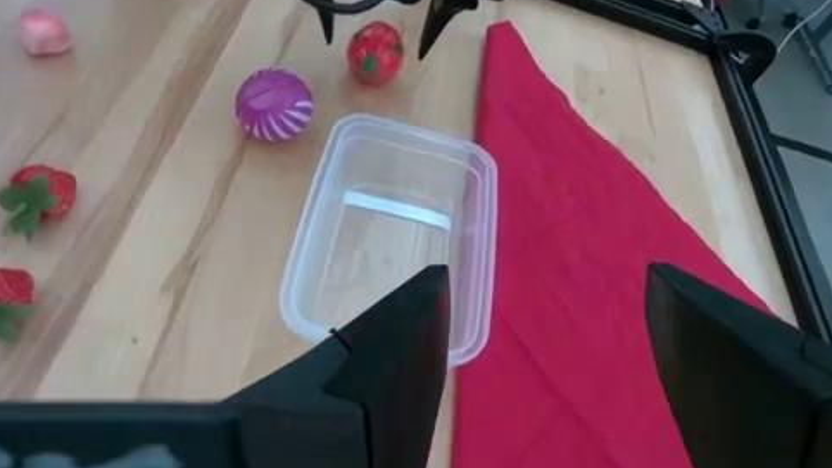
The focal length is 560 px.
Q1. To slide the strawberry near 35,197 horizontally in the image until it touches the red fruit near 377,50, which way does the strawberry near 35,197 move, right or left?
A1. right

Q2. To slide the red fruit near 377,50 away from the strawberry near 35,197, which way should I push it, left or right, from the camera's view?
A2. right

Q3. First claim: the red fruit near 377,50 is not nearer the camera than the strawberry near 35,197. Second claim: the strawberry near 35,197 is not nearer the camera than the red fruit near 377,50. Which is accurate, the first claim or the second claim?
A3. the first claim

